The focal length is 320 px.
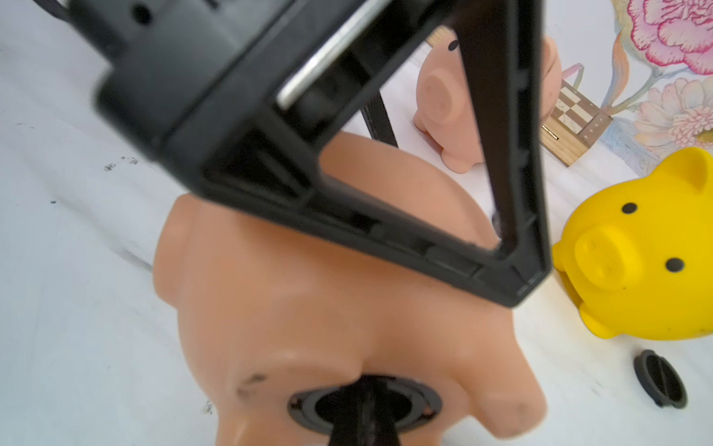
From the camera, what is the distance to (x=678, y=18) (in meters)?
0.39

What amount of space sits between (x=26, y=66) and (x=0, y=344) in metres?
0.16

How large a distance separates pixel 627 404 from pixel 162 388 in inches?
10.59

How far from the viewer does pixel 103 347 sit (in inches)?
5.03

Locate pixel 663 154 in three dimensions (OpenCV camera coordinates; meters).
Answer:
(0.421, -0.087, 0.426)

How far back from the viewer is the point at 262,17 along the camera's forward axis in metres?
0.04

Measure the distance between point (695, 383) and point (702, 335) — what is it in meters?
0.11

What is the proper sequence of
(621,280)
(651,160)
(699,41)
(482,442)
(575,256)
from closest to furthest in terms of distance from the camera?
(482,442), (621,280), (575,256), (699,41), (651,160)

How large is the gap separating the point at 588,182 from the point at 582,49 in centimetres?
23.8

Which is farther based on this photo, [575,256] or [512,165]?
[575,256]

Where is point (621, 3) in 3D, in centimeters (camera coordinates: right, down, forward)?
(36.2, -27.8, 42.4)

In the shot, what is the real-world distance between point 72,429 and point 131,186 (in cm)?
10.6

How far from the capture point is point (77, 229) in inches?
5.87

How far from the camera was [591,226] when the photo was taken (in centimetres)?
20.6

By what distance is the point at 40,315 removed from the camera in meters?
0.13

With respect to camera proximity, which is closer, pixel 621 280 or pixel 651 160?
pixel 621 280

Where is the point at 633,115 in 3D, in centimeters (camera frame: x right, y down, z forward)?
(39.2, -14.2, 44.1)

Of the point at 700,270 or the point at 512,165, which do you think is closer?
the point at 512,165

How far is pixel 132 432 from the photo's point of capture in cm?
11.7

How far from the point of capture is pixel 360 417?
7.8 centimetres

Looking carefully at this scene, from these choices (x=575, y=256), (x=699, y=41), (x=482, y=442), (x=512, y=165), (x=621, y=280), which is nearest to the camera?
(x=512, y=165)

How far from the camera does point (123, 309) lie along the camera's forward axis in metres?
0.14

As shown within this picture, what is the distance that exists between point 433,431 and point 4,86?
0.882 feet
